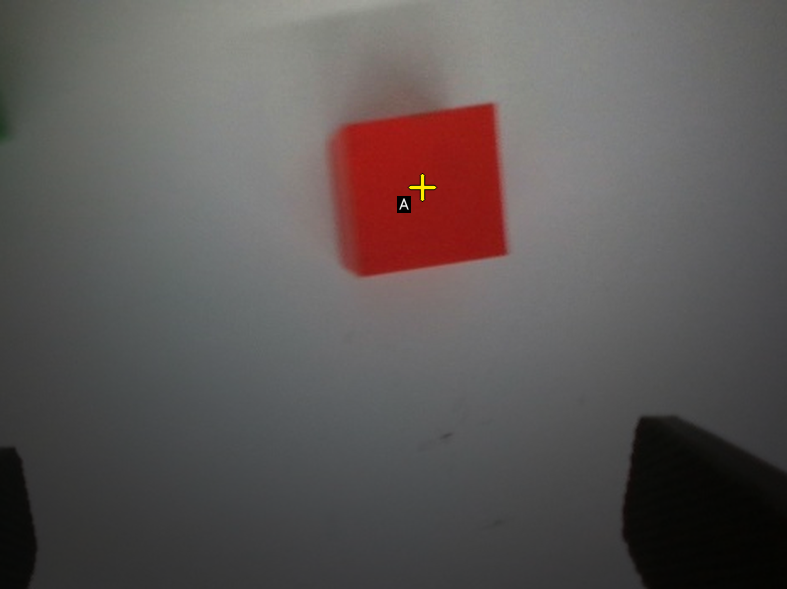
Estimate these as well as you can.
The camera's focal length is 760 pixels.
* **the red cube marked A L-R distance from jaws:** 4cm to the right
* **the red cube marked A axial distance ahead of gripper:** 14cm
